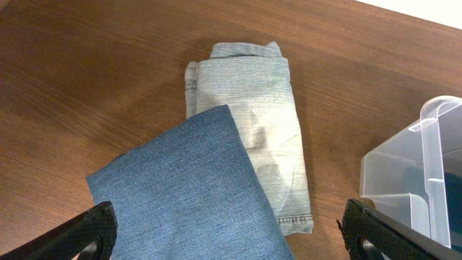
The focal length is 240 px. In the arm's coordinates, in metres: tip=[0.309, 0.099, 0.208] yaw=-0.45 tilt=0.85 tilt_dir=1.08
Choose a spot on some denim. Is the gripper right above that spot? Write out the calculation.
Denim: at (180, 186)
Where the gripper would land: (223, 221)
Gap right in the picture ≈ -0.042 m
Gap up in the picture ≈ 0.031 m
Picture right, in the arm's axes = (cos(yaw), sin(yaw)) = (cos(-0.45), sin(-0.45)) = (0.900, -0.435)
Picture up, in the arm's axes = (-sin(yaw), cos(yaw)) = (0.435, 0.900)
Move = gap right · picture right + gap up · picture up = -0.042 · (0.900, -0.435) + 0.031 · (0.435, 0.900) = (-0.024, 0.046) m
Target = tip + move = (0.309, 0.099) + (-0.024, 0.046) = (0.285, 0.145) m
Distance to move = √((-0.024)² + 0.046²) = 0.052 m
Lined up (within 0.02 m)? 0.052 ≥ 0.02, so no
